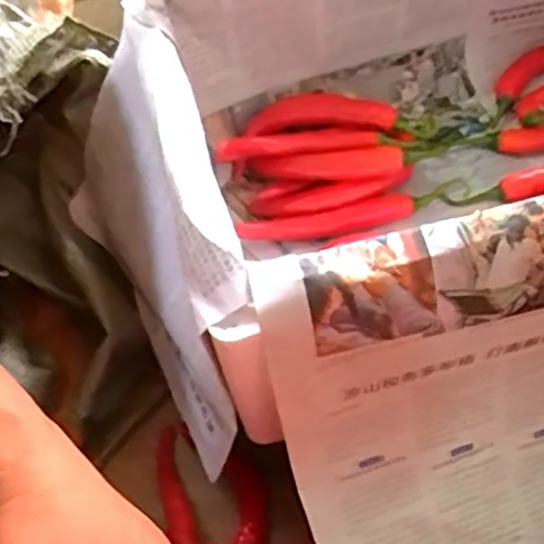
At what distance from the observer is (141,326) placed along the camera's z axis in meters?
0.580

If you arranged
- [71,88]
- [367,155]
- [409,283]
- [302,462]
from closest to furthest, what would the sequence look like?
[409,283]
[302,462]
[367,155]
[71,88]

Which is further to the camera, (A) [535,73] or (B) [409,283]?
(A) [535,73]

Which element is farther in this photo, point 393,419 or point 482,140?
point 482,140

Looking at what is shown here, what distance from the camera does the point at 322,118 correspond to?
1.808 feet

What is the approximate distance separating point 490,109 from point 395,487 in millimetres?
317

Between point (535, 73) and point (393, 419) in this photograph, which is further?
point (535, 73)

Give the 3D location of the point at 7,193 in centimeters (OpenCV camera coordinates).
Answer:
(-21.3, -6.2, 61.7)

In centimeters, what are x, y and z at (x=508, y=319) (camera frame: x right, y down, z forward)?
(12.6, 2.5, 37.8)

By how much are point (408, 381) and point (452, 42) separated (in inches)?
12.05

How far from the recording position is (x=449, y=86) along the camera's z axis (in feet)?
1.963

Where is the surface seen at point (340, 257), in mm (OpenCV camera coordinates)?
(34, -7, 355)

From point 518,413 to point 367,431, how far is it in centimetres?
10.2

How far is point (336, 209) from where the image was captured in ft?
1.706

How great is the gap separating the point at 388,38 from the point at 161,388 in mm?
316

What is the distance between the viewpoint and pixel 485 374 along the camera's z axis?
409mm

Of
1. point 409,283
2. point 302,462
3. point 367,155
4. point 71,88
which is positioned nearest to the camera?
point 409,283

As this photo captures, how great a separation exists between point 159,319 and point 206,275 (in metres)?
0.175

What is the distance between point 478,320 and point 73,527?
220mm

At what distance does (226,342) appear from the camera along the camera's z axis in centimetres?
35.7

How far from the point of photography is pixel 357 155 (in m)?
0.515

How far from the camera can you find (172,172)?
0.402 metres

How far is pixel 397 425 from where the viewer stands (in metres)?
0.419
